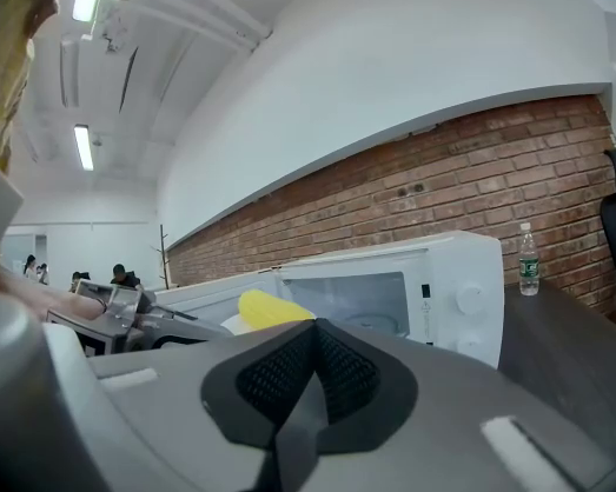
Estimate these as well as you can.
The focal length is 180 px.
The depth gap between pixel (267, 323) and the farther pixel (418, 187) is 40.3 centimeters.
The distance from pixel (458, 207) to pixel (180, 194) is 270.6 centimeters.
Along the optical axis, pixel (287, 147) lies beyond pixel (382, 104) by 30.4 centimeters.
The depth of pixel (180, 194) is 199.7 centimeters.
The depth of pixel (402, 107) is 49.8 centimeters.
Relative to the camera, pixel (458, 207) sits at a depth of 52.9 centimeters.
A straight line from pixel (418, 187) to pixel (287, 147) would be 65.7 centimeters long.
